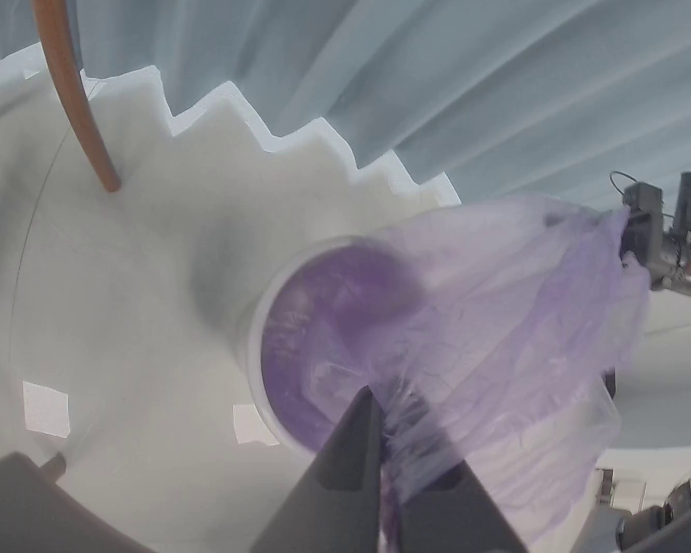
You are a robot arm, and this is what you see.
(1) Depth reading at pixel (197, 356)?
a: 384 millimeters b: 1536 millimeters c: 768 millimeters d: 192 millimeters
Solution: a: 384 millimeters
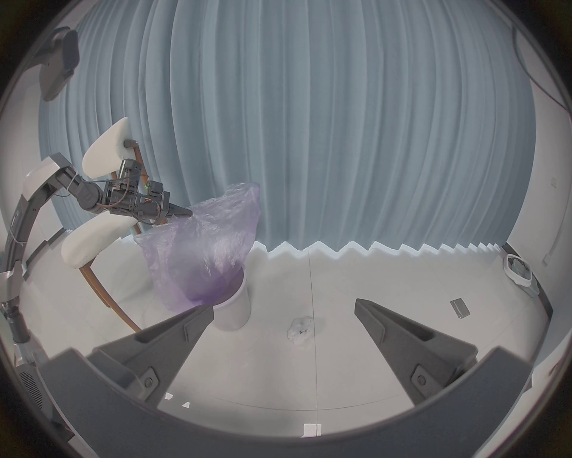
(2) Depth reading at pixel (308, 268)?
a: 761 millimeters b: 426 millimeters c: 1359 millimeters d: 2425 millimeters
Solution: a: 761 millimeters
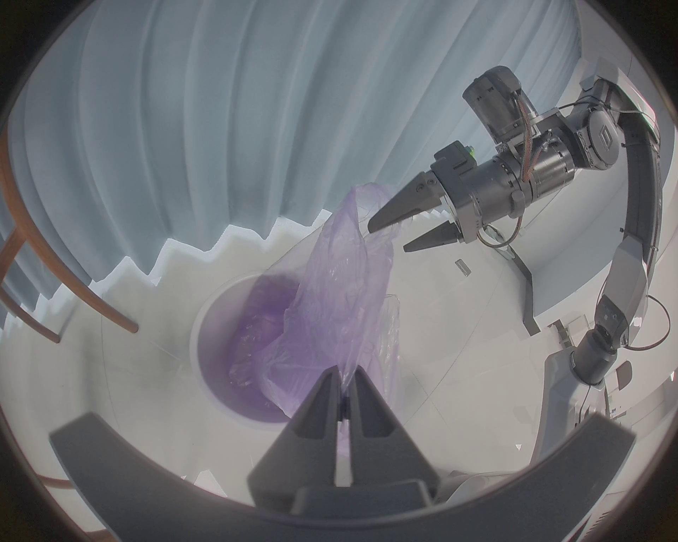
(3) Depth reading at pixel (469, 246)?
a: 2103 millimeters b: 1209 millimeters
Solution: b: 1209 millimeters
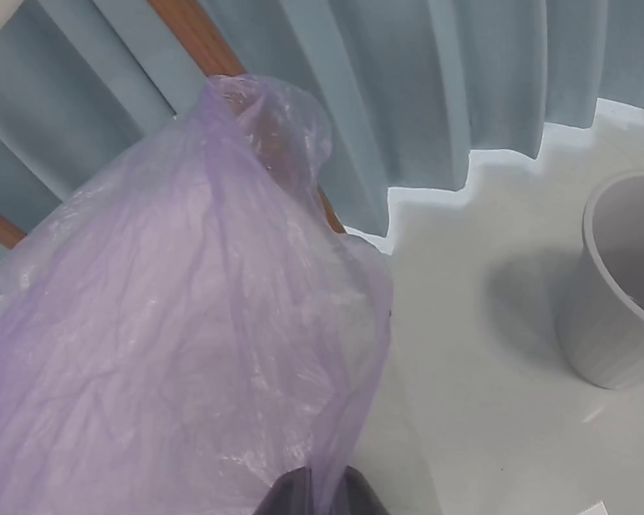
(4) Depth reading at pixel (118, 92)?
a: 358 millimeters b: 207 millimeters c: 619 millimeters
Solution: a: 358 millimeters
